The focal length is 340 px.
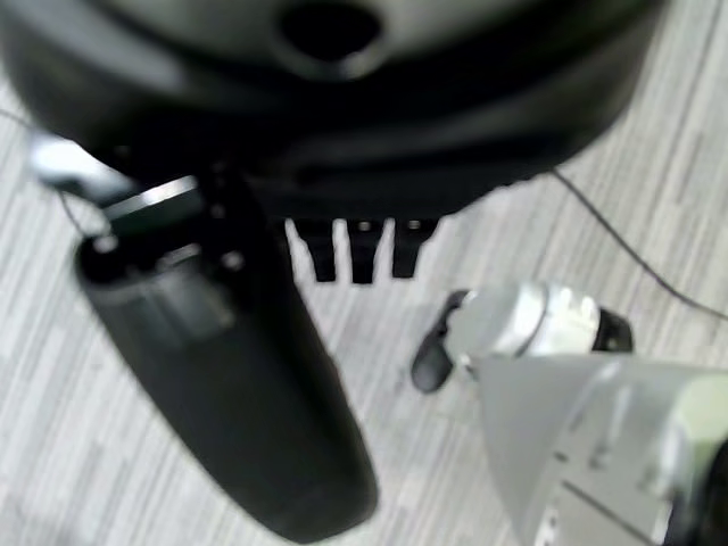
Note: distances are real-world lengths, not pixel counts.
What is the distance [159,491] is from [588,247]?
93.1 cm

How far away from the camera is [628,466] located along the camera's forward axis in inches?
4.82

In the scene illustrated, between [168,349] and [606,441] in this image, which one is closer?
[168,349]

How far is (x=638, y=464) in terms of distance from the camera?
0.389 feet

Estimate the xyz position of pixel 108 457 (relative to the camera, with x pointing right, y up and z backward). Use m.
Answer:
(-0.501, -0.341, -0.674)

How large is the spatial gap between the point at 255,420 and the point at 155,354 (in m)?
0.03

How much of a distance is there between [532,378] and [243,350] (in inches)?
7.77

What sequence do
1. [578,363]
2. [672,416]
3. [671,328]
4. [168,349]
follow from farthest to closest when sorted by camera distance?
[671,328], [578,363], [672,416], [168,349]

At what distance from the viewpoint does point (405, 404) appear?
63.3 cm

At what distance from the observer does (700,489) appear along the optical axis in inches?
4.03

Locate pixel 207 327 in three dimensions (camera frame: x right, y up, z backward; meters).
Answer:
(-0.031, -0.009, -0.069)

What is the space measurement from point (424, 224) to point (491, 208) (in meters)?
0.57

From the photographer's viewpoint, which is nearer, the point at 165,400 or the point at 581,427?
the point at 165,400

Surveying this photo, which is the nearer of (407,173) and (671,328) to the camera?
(407,173)

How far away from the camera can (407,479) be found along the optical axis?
2.080 feet

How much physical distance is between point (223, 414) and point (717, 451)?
0.479 ft

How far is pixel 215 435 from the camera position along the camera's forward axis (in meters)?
0.08

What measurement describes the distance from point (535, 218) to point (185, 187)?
0.67 metres

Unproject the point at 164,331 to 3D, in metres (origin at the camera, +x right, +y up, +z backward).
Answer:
(-0.039, -0.009, -0.068)

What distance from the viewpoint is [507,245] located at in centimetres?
62.6

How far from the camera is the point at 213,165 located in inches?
2.49

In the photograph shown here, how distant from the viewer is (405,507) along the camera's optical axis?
25.06 inches

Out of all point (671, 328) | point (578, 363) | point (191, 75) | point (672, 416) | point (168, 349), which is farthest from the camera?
point (671, 328)
